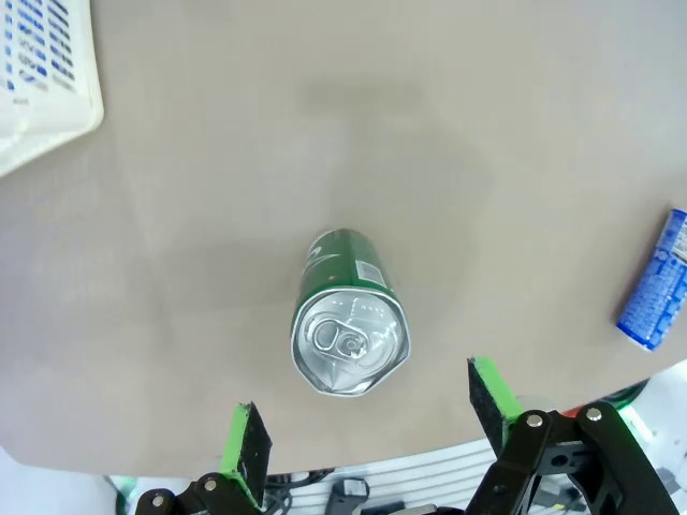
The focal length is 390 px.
From the viewpoint of this photo, the point at (125, 107) is 252 millimeters away.
The estimated depth of the point at (32, 202) from the camera is 273 millimeters.
Between the point at (290, 236) and the point at (33, 423), the one that comes first in depth is the point at (290, 236).
